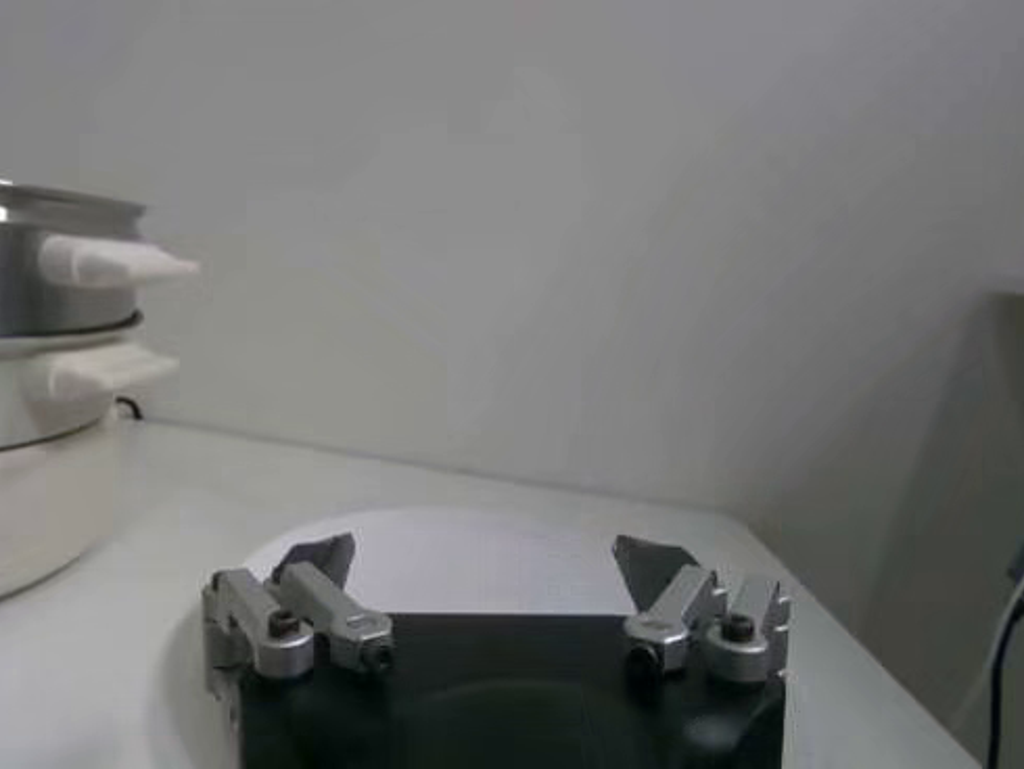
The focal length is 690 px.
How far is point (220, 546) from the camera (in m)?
0.48
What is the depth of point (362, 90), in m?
0.65
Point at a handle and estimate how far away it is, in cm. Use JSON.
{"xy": [82, 262], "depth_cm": 32.8}
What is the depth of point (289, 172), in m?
0.67
